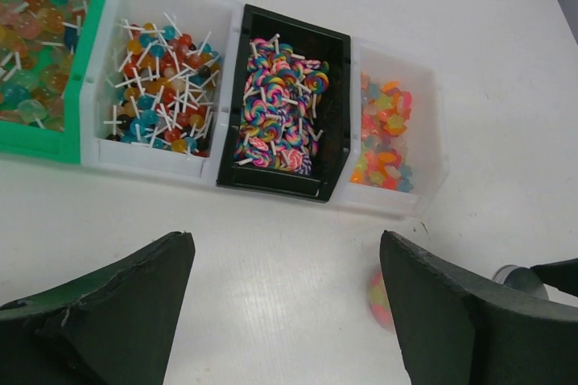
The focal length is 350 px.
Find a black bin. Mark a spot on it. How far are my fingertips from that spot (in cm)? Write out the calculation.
Where the fingertips would meet: pixel (284, 240), depth ≈ 14.9 cm
Black bin: pixel (317, 42), depth ≈ 38.9 cm
Ahead = object depth - fingertip depth = 38.9 - 14.9 = 24.0 cm
Right of the fingertips ≈ 3.4 cm
Down from the fingertips ≈ -19.1 cm
Straight-line distance = √(ahead² + right² + down²) = √(24.0² + 3.4² + (-19.1)²) = 30.9 cm
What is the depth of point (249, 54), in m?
0.342
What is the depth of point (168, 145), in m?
0.346
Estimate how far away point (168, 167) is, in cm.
33.1
